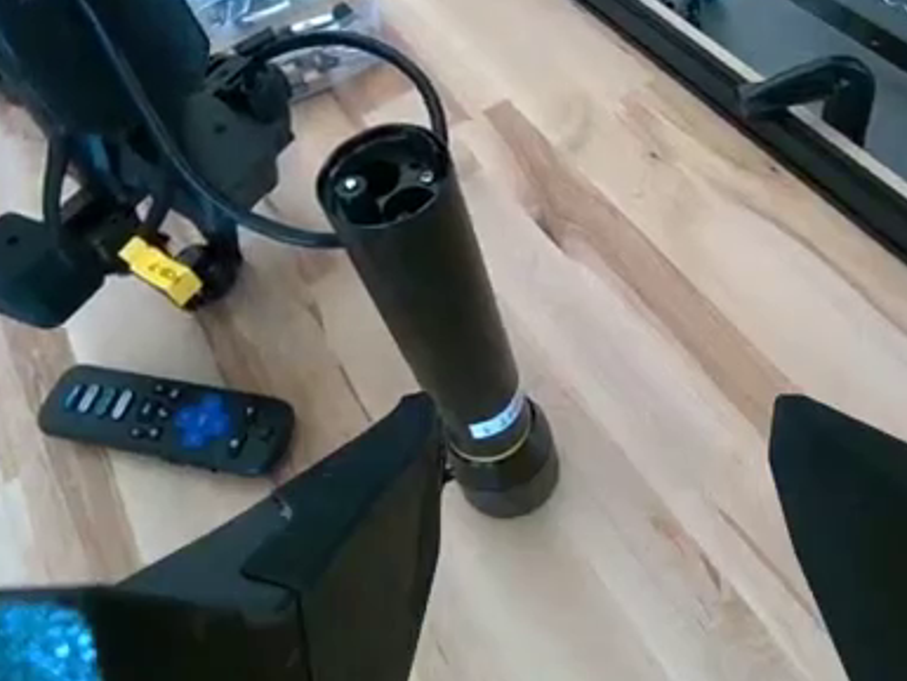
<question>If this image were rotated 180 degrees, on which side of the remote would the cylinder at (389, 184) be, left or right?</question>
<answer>Left.</answer>
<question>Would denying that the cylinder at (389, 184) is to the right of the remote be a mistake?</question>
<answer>Yes.</answer>
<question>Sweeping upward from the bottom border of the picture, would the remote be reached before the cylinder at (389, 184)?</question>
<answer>Yes.</answer>
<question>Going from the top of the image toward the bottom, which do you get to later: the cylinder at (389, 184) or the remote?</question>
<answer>The remote.</answer>
